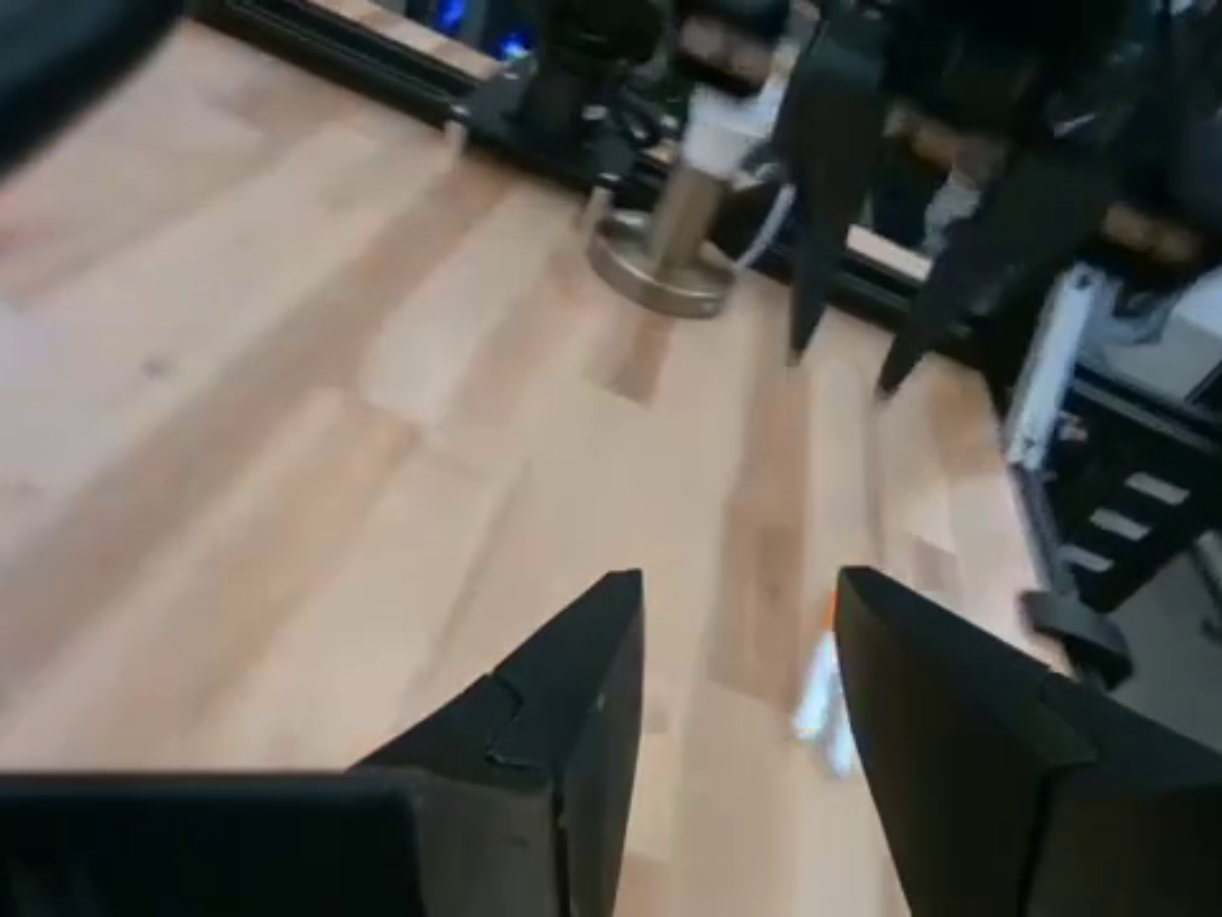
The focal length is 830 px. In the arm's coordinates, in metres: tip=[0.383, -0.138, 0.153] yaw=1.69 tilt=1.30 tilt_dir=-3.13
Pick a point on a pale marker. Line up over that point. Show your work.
Pale marker: at (821, 694)
Spot straight below the gripper: below the picture
Gap right in the picture ≈ 0.108 m
Gap up in the picture ≈ 0.129 m
Picture right, in the arm's axes = (cos(yaw), sin(yaw)) = (cos(1.69), sin(1.69)) = (-0.119, 0.993)
Picture up, in the arm's axes = (-sin(yaw), cos(yaw)) = (-0.993, -0.119)
Move = gap right * picture right + gap up * picture up = 0.108 * (-0.119, 0.993) + 0.129 * (-0.993, -0.119) = (-0.141, 0.092) m
New position = tip + move = (0.383, -0.138) + (-0.141, 0.092) = (0.242, -0.046) m
Length of the move = sqrt((-0.141)^2 + 0.092^2) = 0.168 m
Lined up to begin with (within 0.02 m)? 0.168 >= 0.02, so no
